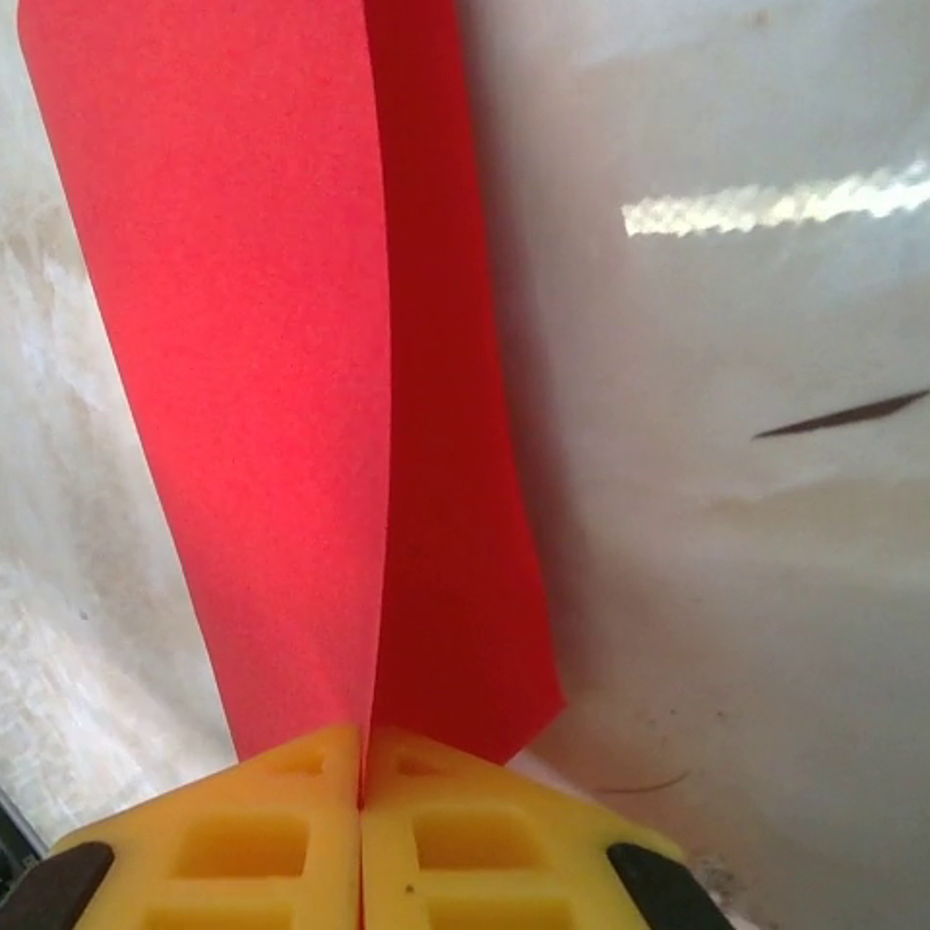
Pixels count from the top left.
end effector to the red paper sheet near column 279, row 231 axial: 0.034 metres
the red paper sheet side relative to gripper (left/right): Left
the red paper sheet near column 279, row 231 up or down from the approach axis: Up
